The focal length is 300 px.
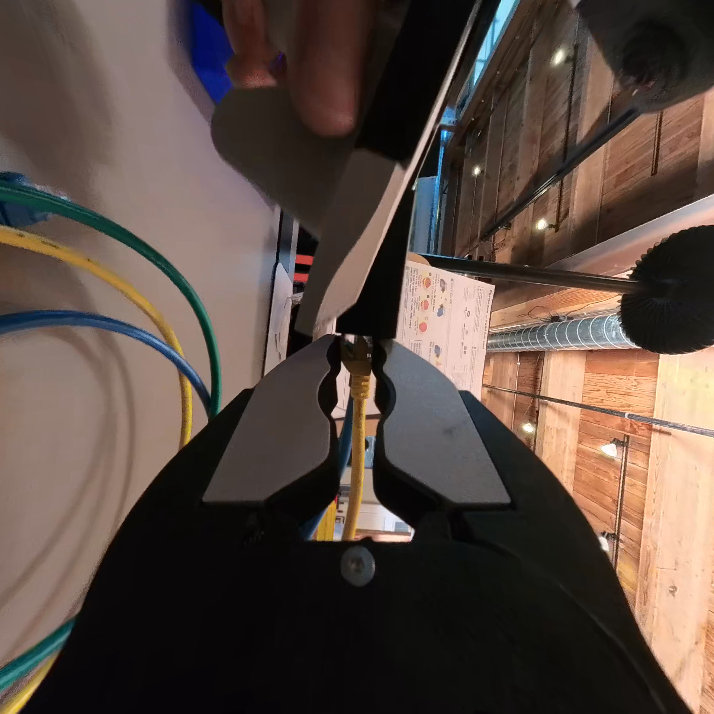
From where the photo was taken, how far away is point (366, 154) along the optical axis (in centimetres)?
7.6

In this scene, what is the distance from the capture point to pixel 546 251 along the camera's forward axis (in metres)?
4.119

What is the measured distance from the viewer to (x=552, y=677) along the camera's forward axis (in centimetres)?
3.9

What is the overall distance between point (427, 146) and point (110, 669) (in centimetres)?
19.2

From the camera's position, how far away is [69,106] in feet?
0.435

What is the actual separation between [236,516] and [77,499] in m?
0.161

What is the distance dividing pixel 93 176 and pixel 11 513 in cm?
15.7

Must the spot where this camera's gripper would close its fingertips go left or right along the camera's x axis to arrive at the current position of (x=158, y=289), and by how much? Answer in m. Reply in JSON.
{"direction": "left", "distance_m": 0.137}

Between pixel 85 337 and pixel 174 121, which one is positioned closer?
pixel 85 337

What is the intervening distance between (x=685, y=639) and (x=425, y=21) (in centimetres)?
355.6

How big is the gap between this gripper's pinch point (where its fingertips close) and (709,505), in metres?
3.208

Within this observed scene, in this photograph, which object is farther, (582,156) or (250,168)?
(582,156)

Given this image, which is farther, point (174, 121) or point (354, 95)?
point (174, 121)

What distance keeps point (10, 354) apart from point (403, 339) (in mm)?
492

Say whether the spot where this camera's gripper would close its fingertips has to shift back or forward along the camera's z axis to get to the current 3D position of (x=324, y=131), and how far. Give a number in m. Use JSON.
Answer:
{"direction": "back", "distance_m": 0.064}

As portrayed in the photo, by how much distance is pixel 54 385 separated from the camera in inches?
5.44

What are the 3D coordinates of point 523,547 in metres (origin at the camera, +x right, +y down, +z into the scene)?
(0.031, 0.036, 0.056)

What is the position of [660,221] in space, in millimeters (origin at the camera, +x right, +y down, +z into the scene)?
(1560, -695, 1539)

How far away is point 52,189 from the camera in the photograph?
129mm

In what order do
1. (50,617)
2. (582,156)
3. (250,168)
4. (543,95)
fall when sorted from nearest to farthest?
(250,168) → (50,617) → (582,156) → (543,95)

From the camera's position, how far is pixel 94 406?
0.162m

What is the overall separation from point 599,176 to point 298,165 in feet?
15.078

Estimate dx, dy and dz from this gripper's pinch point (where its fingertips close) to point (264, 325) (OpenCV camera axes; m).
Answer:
(-0.150, -0.043, 0.340)

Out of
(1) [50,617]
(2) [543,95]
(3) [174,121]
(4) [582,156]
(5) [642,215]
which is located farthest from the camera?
(2) [543,95]

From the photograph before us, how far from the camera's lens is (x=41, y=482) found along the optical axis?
13.7cm

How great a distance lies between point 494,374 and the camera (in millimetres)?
4569

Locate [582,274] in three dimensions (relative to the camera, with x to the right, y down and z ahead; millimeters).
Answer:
(717, -263, 953)
